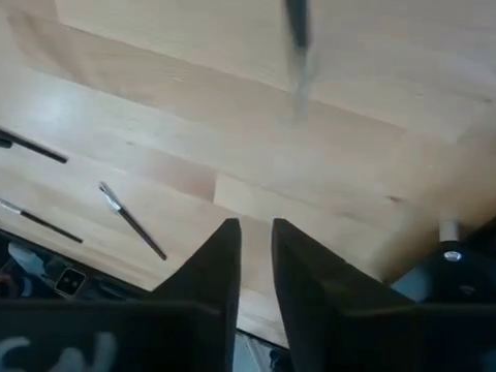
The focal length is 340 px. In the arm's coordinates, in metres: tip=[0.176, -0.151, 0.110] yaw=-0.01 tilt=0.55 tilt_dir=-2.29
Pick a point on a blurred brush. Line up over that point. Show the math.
Blurred brush: pixel (297, 47)
Going straight down, the gripper lands at: (320, 83)
Error right in the image ~ -0.016 m
Error up in the image ~ 0.019 m
Image right, in the arm's axes = (cos(yaw), sin(yaw)) = (cos(-0.01), sin(-0.01)) = (1.000, -0.010)
Image up, in the arm's axes = (-sin(yaw), cos(yaw)) = (0.010, 1.000)
Move = error right * image right + error up * image up = -0.016 * (1.000, -0.010) + 0.019 * (0.010, 1.000) = (-0.016, 0.019) m
Goal = tip + move = (0.176, -0.151) + (-0.016, 0.019) = (0.160, -0.132) m
Distance to move = sqrt((-0.016)**2 + 0.019**2) = 0.025 m
Lined up to begin with (within 0.02 m)? 0.025 >= 0.02, so no
